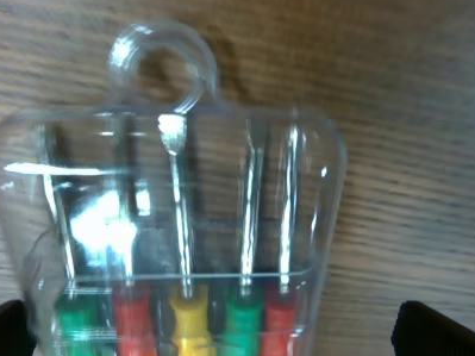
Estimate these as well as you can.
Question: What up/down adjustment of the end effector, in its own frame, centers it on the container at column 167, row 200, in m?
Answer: Moving 0.024 metres up aligns it.

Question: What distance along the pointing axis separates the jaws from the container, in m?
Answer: 0.017 metres along the approach axis.

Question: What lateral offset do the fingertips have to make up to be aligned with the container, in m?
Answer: My estimate is 0.012 metres left.

